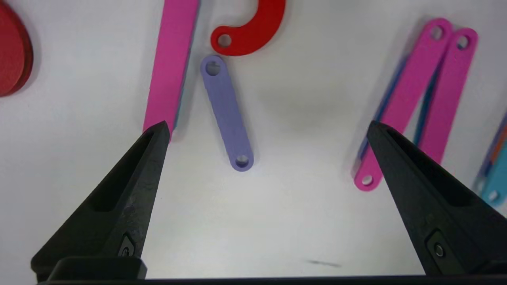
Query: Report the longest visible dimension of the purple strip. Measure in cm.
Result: 8.8
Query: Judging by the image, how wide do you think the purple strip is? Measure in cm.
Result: 1.9
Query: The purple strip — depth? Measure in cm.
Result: 18.5
